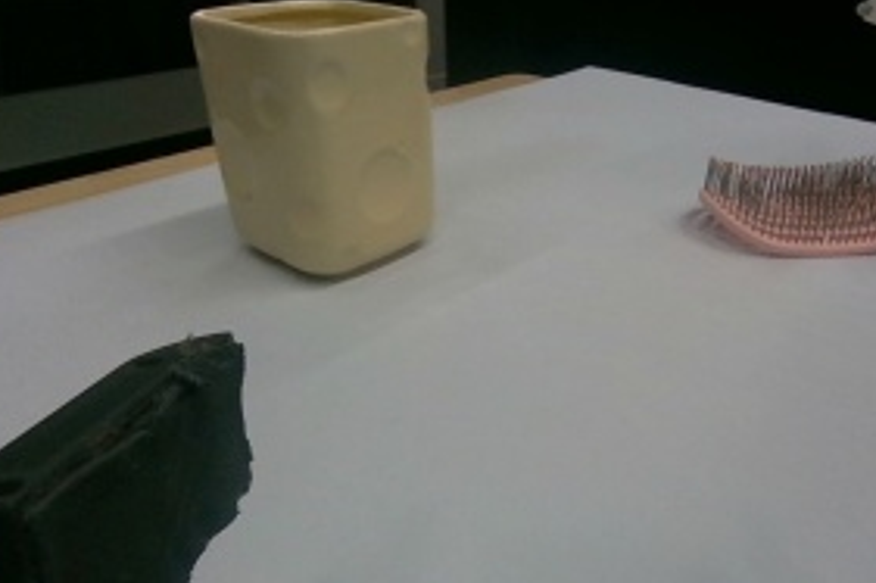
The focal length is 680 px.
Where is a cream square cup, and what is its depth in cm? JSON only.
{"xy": [310, 63], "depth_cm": 26.1}
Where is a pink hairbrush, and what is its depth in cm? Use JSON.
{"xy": [833, 207], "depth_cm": 38.0}
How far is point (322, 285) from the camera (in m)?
0.318
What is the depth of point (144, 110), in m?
1.632
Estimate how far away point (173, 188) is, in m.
0.414
